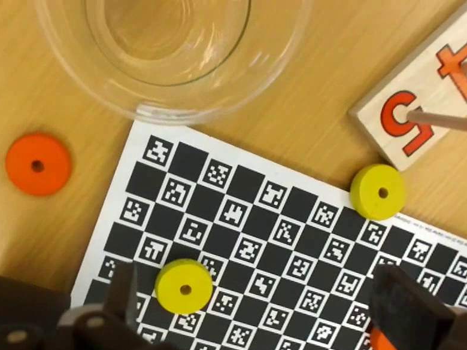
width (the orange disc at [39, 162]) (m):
0.036
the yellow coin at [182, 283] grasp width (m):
0.037
